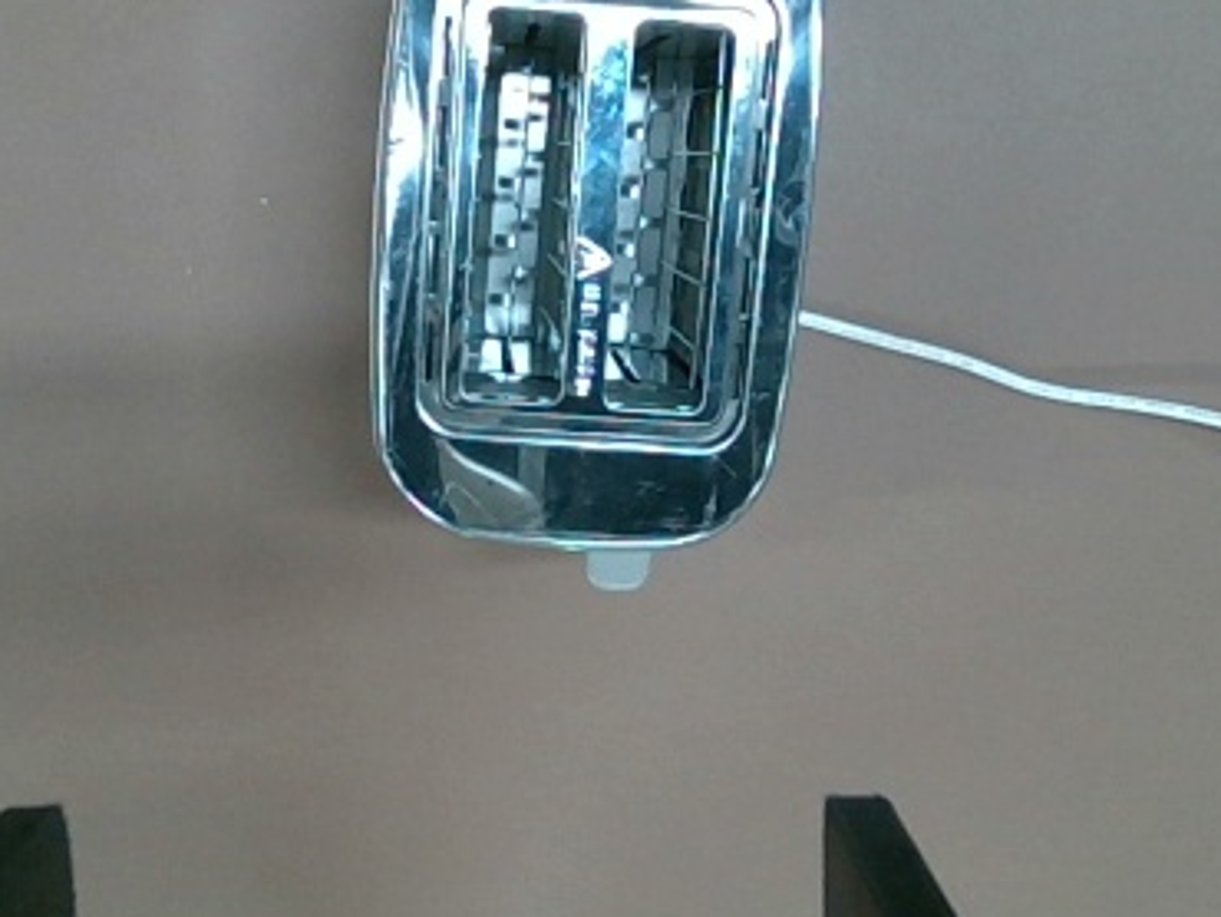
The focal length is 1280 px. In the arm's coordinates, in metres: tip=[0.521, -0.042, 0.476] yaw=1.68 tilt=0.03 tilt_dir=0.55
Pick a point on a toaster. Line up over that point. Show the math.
Toaster: pixel (602, 291)
Spot straight below the gripper: (484, 400)
Error right in the picture ≈ 0.044 m
Error up in the picture ≈ 0.040 m
Picture right, in the arm's axes = (cos(yaw), sin(yaw)) = (cos(1.68), sin(1.68)) = (-0.109, 0.994)
Picture up, in the arm's axes = (-sin(yaw), cos(yaw)) = (-0.994, -0.109)
Move = error right * picture right + error up * picture up = 0.044 * (-0.109, 0.994) + 0.040 * (-0.994, -0.109) = (-0.045, 0.039) m
Goal = tip + move = (0.521, -0.042) + (-0.045, 0.039) = (0.476, -0.003) m
Length of the move = sqrt((-0.045)^2 + 0.039^2) = 0.060 m
Lined up already (within 0.02 m)? 0.060 >= 0.02, so no
